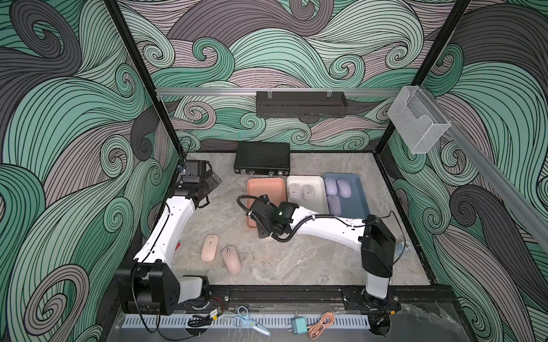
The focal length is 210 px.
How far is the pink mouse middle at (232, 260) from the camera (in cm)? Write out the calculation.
True size: about 11.9 cm
Edge pixels: (227, 245), (237, 275)
Size in pixels = sqrt((237 - 227)^2 + (275 - 245)^2) = 32 px
Depth = focal length * true size / size in pixels = 210 * 11.9 / 32 = 78.1 cm
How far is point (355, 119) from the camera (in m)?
1.117
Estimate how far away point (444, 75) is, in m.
0.807
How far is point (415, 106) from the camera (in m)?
0.949
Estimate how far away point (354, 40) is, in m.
0.829
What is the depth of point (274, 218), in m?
0.572
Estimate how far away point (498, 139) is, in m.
0.619
